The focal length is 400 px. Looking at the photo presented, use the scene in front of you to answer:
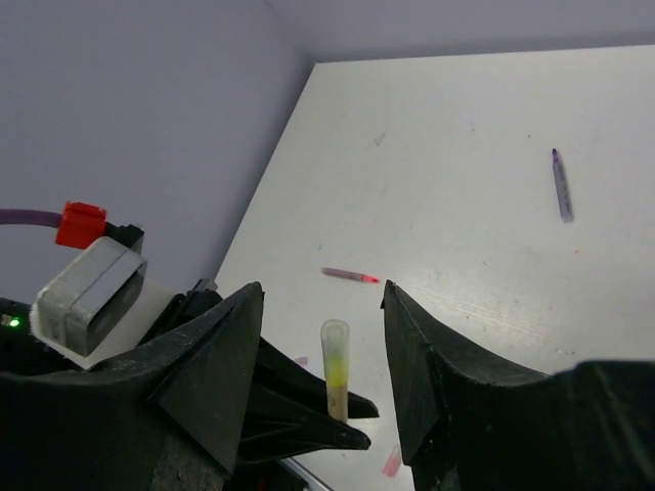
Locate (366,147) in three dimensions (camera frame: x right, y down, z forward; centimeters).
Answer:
(5.6, -17.0, 71.8)

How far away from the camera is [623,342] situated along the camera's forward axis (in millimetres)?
427

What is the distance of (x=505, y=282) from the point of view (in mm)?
513

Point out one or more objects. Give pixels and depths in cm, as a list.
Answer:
- dark purple pen (561,184): 51.2 cm
- pink-red pen (349,275): 64.2 cm
- pink cap (392,462): 51.1 cm
- capped pen (335,374): 19.0 cm

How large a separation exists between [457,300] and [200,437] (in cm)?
49.4

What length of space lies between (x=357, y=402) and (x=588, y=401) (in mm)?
214

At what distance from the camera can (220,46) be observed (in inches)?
29.05

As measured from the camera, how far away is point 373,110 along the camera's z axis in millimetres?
742

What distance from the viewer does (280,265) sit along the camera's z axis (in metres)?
0.73

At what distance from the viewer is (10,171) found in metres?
0.54

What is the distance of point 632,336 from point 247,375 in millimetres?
461

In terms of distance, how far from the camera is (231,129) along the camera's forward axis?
794 millimetres

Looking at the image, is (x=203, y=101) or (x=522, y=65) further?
(x=203, y=101)

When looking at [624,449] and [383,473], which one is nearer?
[624,449]

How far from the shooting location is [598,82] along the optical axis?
53.7 cm

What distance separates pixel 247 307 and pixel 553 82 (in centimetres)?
61.5

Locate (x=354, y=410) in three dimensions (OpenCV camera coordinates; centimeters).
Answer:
(1.1, 9.7, 23.2)

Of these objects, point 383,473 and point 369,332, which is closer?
point 383,473
